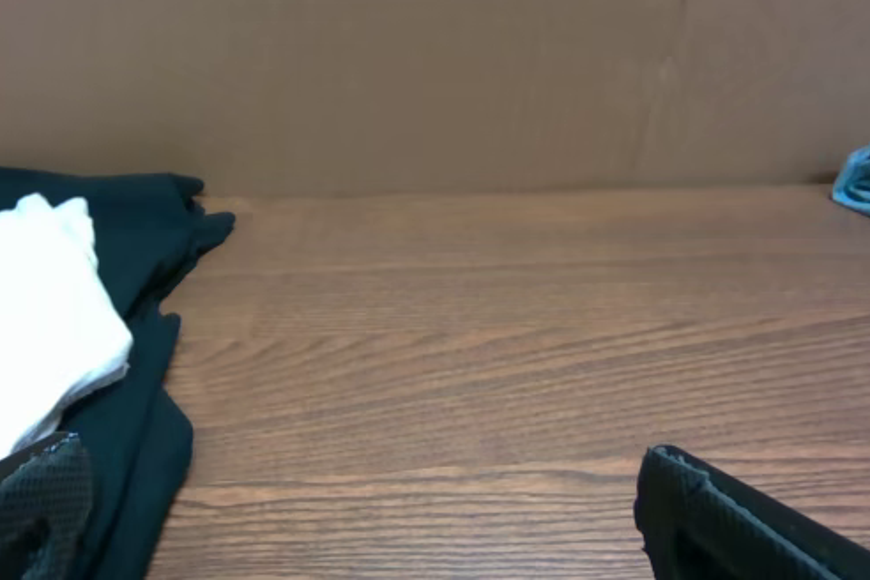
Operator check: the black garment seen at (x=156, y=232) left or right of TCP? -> Left
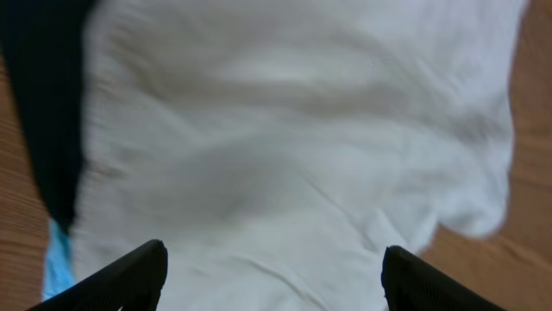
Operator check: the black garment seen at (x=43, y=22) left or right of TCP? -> Left
